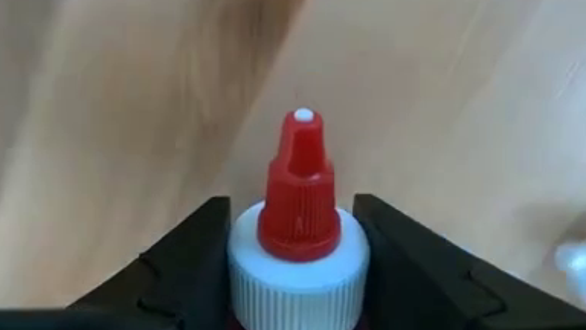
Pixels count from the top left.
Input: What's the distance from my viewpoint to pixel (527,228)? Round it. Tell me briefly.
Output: Estimated at 13 cm.
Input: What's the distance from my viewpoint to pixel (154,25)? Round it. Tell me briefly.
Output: Estimated at 9 cm.
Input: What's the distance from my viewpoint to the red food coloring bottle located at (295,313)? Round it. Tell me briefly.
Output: Estimated at 8 cm.
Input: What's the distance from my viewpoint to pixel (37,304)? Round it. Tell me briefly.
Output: Estimated at 12 cm.
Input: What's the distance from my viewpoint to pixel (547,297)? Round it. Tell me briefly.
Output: Estimated at 7 cm.
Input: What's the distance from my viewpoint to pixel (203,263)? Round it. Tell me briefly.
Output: Estimated at 7 cm.
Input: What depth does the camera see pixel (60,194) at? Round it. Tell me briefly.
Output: It's roughly 11 cm from the lens.
